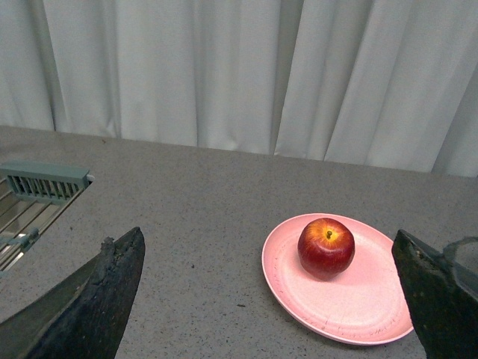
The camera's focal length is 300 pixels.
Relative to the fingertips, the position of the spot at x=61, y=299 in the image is lower.
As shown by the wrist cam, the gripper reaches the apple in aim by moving down.
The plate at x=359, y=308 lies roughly 365 mm from the fingertips.
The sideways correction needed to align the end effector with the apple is 108 mm right.
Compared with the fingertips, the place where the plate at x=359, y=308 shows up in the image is lower.
